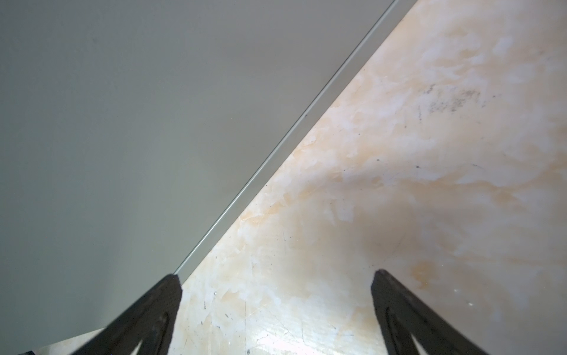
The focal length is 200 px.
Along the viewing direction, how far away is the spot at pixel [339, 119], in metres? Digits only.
0.172

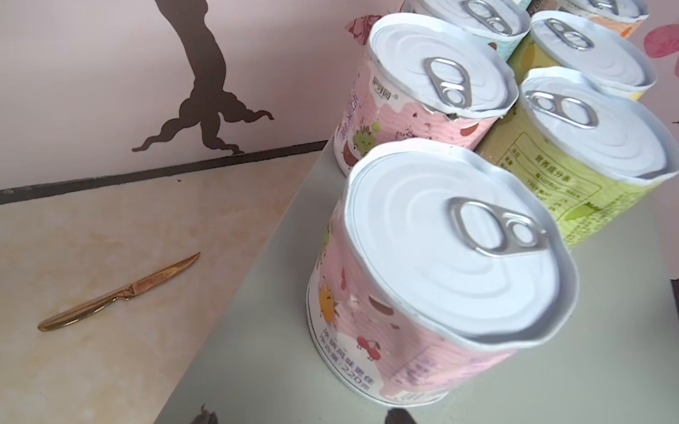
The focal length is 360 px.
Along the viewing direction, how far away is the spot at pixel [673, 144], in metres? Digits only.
0.192

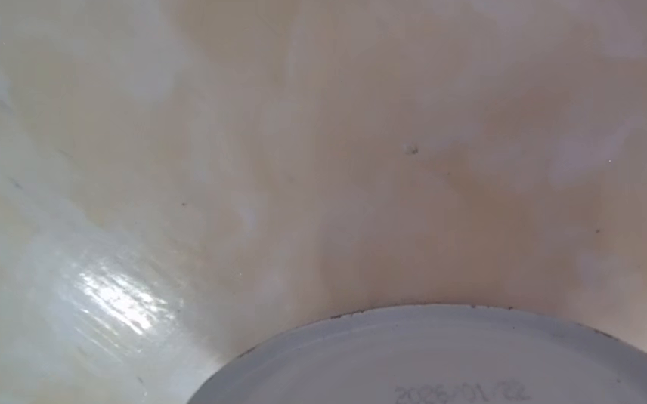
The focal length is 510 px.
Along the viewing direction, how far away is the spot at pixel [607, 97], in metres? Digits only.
0.097

